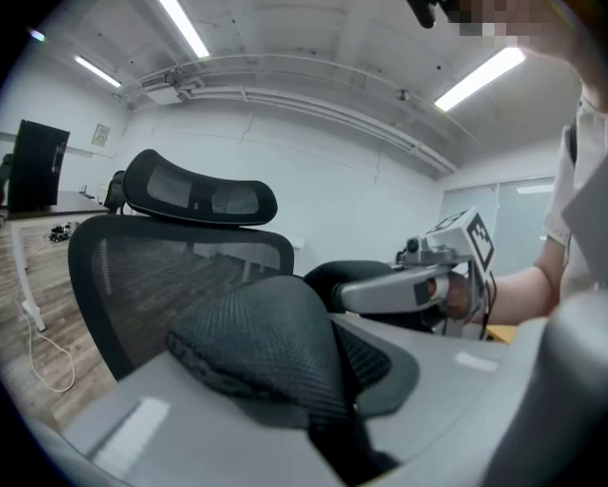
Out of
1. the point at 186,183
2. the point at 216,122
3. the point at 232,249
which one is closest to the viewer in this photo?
the point at 186,183

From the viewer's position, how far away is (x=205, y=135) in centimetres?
221.6

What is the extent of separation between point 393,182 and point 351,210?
100.0cm

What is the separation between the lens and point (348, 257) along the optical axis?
8.409 ft

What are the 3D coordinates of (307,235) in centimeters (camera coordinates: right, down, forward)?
(5.8, -14.2, 250.0)

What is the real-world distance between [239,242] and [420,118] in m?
3.296

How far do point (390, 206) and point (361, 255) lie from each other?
105.8 centimetres

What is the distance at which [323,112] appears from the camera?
5.878ft

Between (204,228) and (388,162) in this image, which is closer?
(204,228)

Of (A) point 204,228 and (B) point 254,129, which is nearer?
(A) point 204,228

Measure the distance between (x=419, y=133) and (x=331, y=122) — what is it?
1697mm

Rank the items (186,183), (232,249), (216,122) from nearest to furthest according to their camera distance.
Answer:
1. (186,183)
2. (232,249)
3. (216,122)

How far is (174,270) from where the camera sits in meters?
0.250

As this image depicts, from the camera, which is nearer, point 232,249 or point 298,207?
point 232,249

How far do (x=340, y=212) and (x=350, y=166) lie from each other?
0.832 meters

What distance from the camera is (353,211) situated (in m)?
2.437

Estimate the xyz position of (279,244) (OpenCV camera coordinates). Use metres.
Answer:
(-0.078, 0.005, 0.473)

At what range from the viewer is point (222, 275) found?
1.093 feet

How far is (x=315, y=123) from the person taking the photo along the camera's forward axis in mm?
2222

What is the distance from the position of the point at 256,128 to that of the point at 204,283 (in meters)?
2.958

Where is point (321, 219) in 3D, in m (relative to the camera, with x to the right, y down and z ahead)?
(0.289, -0.408, 2.457)

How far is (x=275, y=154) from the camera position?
2299mm

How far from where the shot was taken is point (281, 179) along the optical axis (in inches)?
92.88
